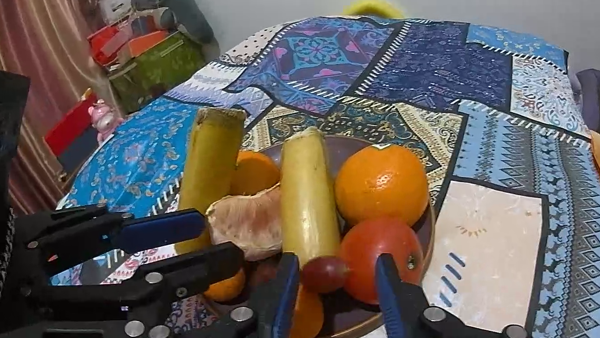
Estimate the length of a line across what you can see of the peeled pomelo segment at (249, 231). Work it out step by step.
Physical size ≈ 4.5 cm
Edge pixels: (241, 195), (256, 260)
Size in the image = √((256 − 241)² + (260 − 195)²) = 67 px
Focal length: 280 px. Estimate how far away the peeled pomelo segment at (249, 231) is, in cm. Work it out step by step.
Depth = focal length × physical size / size in the image = 280 × 4.5 / 67 = 18.8 cm
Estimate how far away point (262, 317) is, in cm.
7.6
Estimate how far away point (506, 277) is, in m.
0.162
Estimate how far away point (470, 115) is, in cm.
28.8
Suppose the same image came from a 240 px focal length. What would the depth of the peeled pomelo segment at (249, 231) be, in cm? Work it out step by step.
Depth = focal length × physical size / size in the image = 240 × 4.5 / 67 = 16.1 cm
